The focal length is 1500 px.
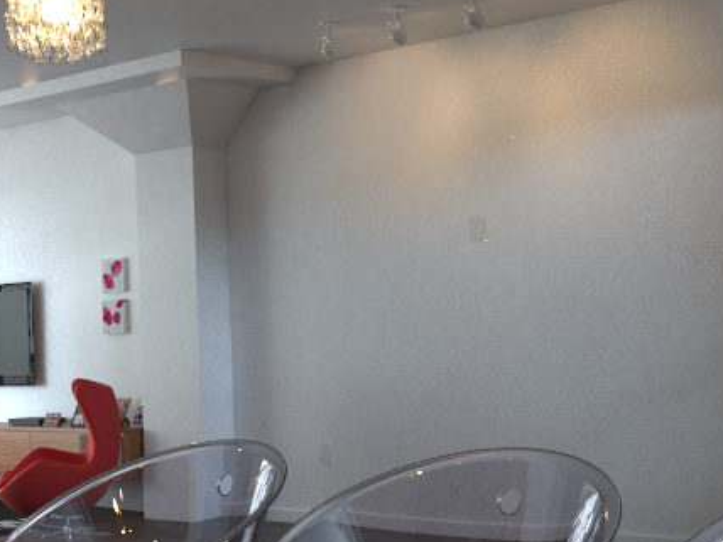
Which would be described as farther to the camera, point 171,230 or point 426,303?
point 171,230

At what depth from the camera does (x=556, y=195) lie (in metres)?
8.51

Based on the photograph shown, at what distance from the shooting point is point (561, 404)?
847 cm

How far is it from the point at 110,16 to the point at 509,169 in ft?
7.95

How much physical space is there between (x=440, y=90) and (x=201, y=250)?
2097 mm

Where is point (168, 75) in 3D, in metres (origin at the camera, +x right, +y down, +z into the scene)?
(-1.22, -1.23, 9.47)

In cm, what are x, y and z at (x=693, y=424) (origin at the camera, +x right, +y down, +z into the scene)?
(175, 81, 791)

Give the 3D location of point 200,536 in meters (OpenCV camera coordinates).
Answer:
(-0.29, 0.47, 2.63)

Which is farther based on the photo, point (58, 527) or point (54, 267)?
point (54, 267)

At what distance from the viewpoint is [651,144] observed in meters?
8.11

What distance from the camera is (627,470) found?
818 centimetres

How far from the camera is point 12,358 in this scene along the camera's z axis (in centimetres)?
1185

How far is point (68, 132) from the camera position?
1152cm

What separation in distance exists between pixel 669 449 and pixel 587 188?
4.98ft

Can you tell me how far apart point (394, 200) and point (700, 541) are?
7.54 m

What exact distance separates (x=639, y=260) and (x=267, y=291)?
286 centimetres

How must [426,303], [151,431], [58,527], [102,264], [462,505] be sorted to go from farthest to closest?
[102,264], [151,431], [426,303], [58,527], [462,505]

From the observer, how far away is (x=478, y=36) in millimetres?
8898

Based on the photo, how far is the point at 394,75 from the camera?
933 cm

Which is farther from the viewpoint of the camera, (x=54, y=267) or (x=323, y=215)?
(x=54, y=267)

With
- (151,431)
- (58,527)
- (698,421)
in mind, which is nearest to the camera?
(58,527)

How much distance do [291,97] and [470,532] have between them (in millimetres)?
7869

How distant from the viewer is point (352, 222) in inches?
376
